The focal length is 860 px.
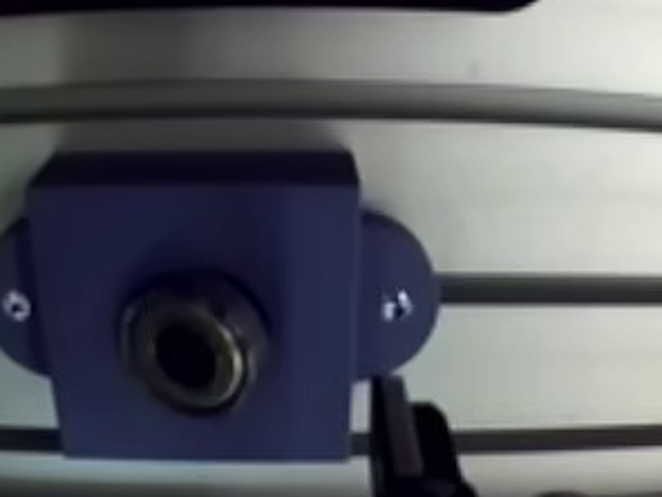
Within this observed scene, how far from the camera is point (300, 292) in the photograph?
0.647 feet

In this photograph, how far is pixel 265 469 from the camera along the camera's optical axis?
0.810 feet

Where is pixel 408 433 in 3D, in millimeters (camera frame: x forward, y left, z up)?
(141, -13, -31)

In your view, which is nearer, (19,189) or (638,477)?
(19,189)

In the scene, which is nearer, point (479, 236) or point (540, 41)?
point (540, 41)

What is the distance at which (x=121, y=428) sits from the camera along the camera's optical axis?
0.210 metres

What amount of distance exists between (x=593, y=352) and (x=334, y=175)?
9.6cm

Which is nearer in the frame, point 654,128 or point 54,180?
point 54,180

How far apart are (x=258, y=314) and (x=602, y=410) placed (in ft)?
0.372

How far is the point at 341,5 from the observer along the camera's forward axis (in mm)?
176

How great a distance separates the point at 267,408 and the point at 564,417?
92 millimetres

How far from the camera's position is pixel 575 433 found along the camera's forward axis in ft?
0.822

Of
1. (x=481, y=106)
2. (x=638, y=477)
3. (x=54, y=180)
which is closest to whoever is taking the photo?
(x=54, y=180)

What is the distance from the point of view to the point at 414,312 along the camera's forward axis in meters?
0.216

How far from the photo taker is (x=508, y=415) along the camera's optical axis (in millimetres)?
241

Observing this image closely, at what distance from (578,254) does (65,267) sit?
0.130 meters

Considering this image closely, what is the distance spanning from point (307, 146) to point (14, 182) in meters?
0.075

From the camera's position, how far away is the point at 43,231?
7.41 inches

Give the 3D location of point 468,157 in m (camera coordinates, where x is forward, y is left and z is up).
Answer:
(0.211, -0.034, 0.023)

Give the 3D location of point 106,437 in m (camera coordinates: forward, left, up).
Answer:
(0.212, 0.058, -0.048)

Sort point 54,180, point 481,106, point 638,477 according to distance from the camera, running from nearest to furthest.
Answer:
point 54,180
point 481,106
point 638,477

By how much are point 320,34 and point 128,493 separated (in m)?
0.147

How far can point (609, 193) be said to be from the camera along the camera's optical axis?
21.6 cm
